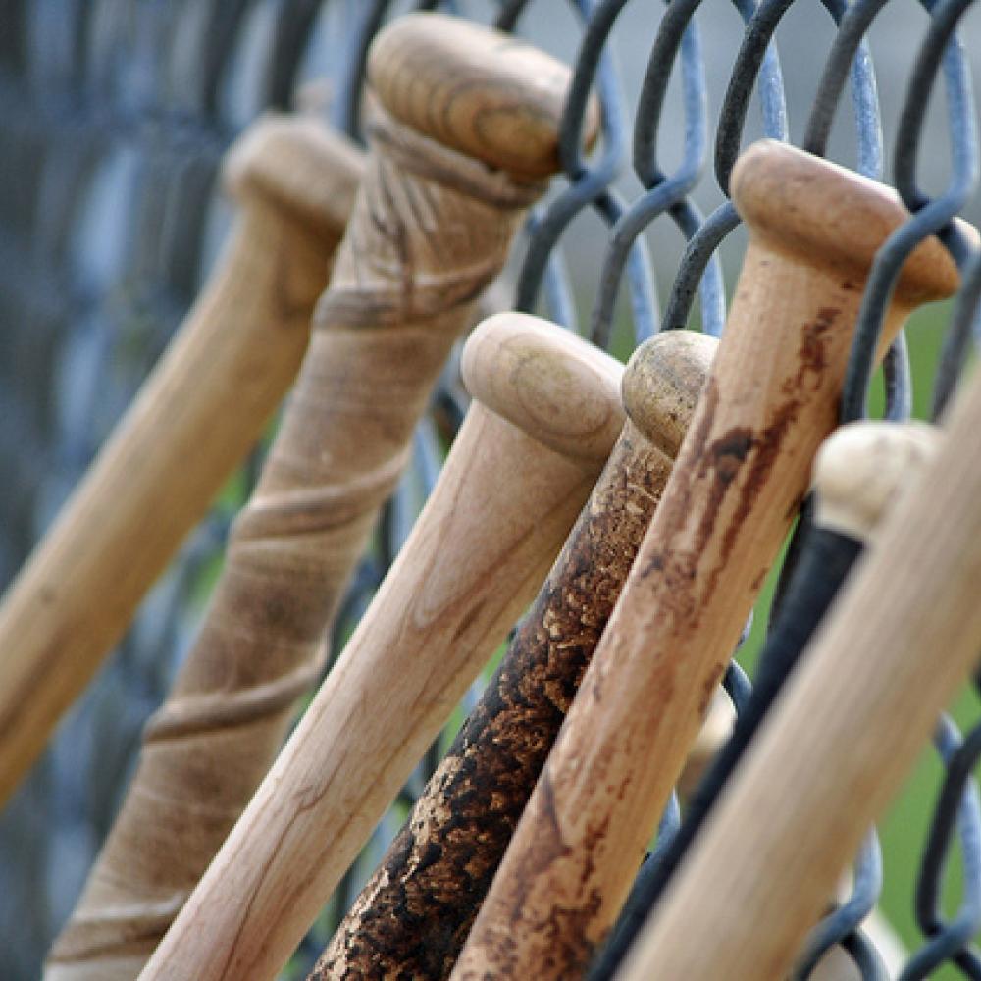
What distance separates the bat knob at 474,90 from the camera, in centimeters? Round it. 45
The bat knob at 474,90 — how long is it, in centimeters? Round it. 5
